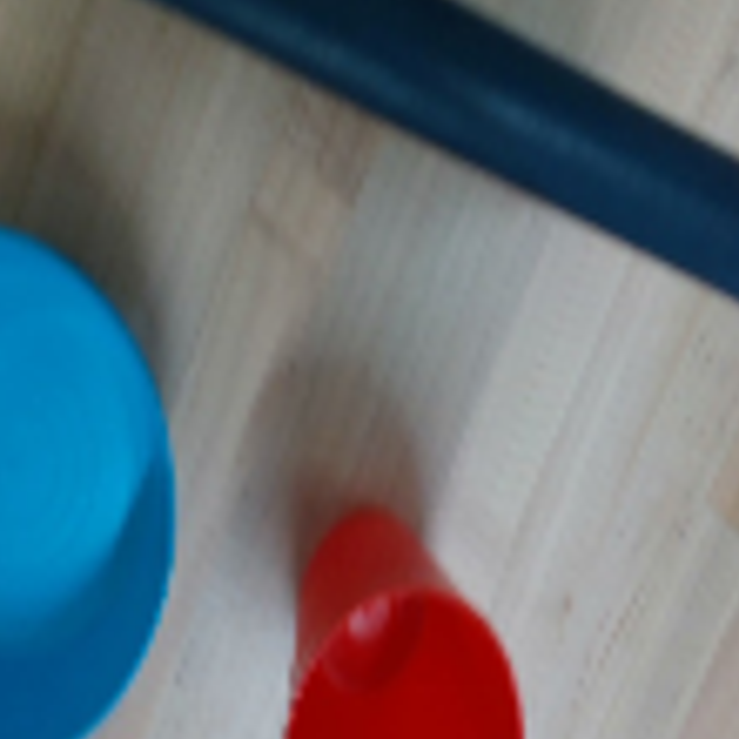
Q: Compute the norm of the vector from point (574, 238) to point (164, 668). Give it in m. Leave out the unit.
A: 0.209
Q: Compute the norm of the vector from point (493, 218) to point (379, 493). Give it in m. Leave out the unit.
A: 0.094
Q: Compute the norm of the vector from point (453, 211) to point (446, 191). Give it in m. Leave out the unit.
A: 0.006
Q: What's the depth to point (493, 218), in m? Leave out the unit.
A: 0.325
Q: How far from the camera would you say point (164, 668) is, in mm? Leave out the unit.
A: 336
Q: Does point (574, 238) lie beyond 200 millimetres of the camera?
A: Yep.
